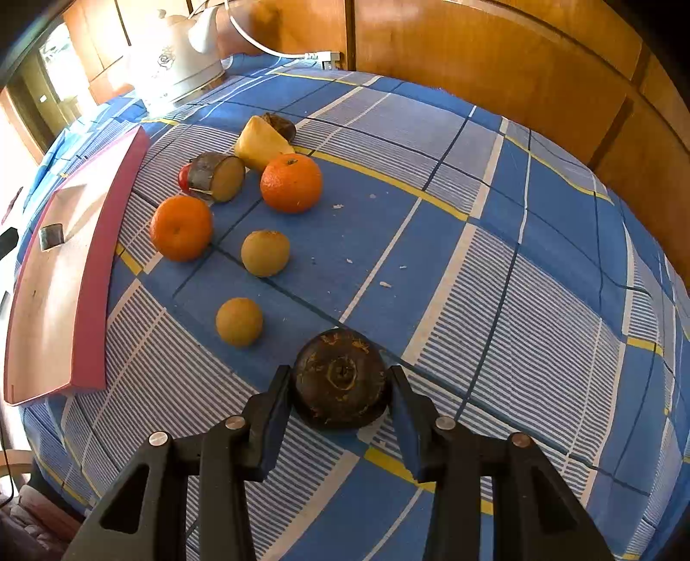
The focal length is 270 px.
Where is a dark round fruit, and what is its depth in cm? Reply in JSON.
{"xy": [341, 388], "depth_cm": 10.0}
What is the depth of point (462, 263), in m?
0.146
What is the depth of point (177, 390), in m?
0.118
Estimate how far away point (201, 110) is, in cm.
23.8
